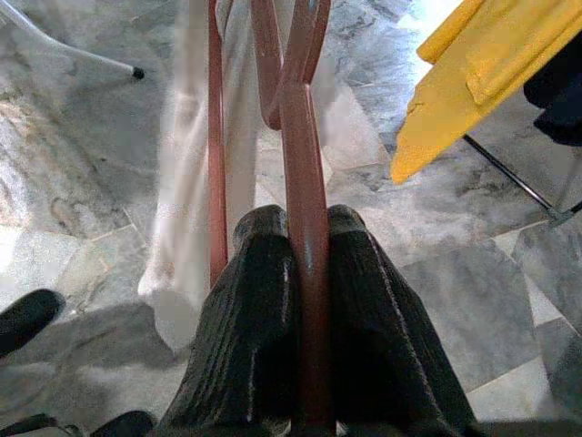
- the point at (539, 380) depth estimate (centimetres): 85.3
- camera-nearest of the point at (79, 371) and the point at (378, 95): point at (79, 371)
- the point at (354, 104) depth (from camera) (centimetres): 113.6
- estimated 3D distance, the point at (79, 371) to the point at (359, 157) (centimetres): 81.2
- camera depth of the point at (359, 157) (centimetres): 103.4
